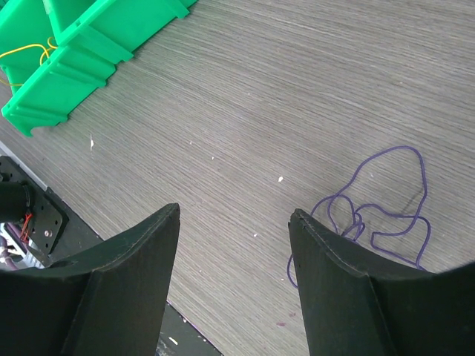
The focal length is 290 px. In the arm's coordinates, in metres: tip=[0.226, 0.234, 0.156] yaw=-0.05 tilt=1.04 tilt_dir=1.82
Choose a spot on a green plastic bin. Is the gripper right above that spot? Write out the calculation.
Green plastic bin: at (98, 33)
Spot straight below the gripper: (301, 210)
Error right in the picture ~ -0.200 m
Error up in the picture ~ 0.188 m
Picture right, in the arm's axes = (cos(yaw), sin(yaw)) = (cos(-0.05), sin(-0.05)) = (0.999, -0.050)
Picture up, in the arm's axes = (-sin(yaw), cos(yaw)) = (0.050, 0.999)
Move = error right * picture right + error up * picture up = -0.200 * (0.999, -0.050) + 0.188 * (0.050, 0.999) = (-0.190, 0.198) m
Goal = tip + move = (0.226, 0.234) + (-0.190, 0.198) = (0.036, 0.432) m
Length of the move = sqrt((-0.190)**2 + 0.198**2) = 0.274 m
Lined up (within 0.02 m)? 0.274 >= 0.02, so no
